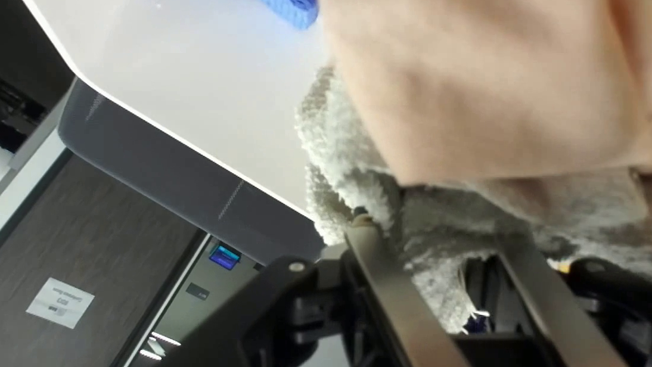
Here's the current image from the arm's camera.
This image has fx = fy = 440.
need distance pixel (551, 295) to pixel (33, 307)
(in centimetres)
317.6 centimetres.
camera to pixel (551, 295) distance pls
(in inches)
3.9 inches.
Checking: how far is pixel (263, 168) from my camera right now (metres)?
0.354 metres.
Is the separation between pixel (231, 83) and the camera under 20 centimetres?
No.
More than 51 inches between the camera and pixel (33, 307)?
Yes.
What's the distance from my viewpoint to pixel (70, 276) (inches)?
106.9 inches.
